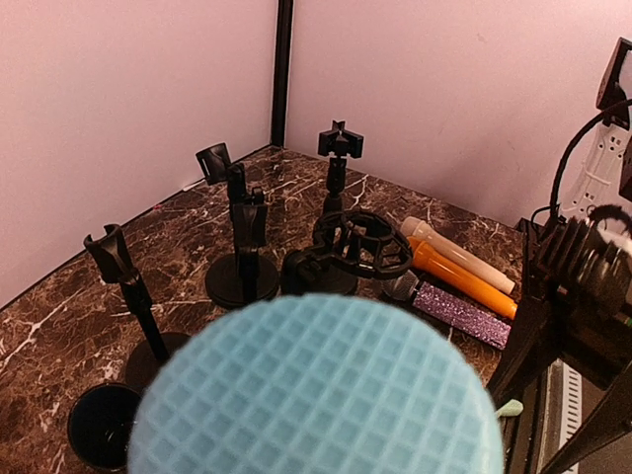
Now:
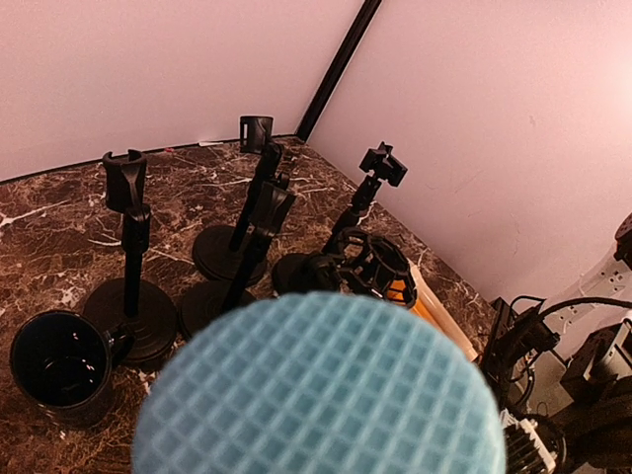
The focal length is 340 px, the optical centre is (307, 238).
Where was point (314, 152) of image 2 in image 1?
[294, 153]
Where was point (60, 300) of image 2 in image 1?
[104, 377]
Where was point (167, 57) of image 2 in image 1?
[118, 127]
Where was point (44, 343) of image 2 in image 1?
[97, 418]
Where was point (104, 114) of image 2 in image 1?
[84, 199]
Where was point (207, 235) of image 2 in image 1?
[214, 270]
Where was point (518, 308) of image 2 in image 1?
[541, 220]
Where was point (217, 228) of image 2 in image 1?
[221, 260]
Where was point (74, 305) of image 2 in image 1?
[117, 377]
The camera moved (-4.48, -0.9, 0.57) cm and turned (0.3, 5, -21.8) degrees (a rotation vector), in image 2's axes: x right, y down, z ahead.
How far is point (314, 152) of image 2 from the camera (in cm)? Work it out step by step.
In image 1: (294, 153)
Lens distortion: small
Corrected for the turn = (294, 153) rotated by (-0.3, -5, 21.8) degrees = (297, 150)
Disparity in x = 297 - 314 = -17 px
Pixels from centre = 297 - 307 = -10 px
Depth = (focal length * move right - pixels from centre * move ahead) / disparity = (340 * (-4.48) - (-10) * 0.57) / (-17) = (-1523.2 - (-5.7)) / (-17) = -1517.5 / (-17) = 89.3 cm
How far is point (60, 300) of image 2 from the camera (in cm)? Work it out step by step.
In image 1: (104, 377)
Lens distortion: too large to triangulate
Estimated depth ≈ 31.4 cm
